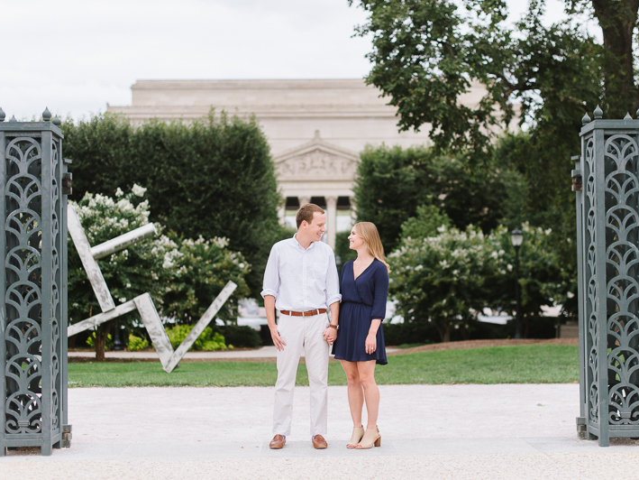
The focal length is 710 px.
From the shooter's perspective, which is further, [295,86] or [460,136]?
[295,86]

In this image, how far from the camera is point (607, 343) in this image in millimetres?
5871

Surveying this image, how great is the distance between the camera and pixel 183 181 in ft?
86.5

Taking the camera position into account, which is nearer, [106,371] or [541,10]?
[106,371]

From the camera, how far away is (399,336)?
85.4 ft

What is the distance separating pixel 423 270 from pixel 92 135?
1300 cm

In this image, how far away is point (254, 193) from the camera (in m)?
26.8

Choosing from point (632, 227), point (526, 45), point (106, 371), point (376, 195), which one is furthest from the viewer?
point (376, 195)

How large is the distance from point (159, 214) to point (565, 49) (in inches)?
617

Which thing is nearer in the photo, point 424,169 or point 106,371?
point 106,371

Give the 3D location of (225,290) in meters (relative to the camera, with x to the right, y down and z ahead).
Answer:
(-1.77, 0.94, 13.36)

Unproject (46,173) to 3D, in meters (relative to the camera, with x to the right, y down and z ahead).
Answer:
(-2.15, -0.52, 5.57)

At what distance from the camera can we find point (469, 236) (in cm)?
2567

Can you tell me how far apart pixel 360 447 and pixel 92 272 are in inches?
314

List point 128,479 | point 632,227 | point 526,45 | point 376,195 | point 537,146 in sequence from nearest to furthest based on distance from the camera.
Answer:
point 128,479, point 632,227, point 526,45, point 537,146, point 376,195

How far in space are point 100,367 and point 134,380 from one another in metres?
3.76

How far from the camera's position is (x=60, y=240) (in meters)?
5.89

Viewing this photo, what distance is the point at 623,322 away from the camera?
19.3 ft

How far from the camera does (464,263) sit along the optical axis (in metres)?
23.4

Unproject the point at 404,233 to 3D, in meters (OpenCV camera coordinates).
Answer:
(4.13, -0.33, 34.38)

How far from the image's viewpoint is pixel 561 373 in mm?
12005

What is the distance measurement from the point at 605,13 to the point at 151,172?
1619cm

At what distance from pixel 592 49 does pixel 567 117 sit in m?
2.52
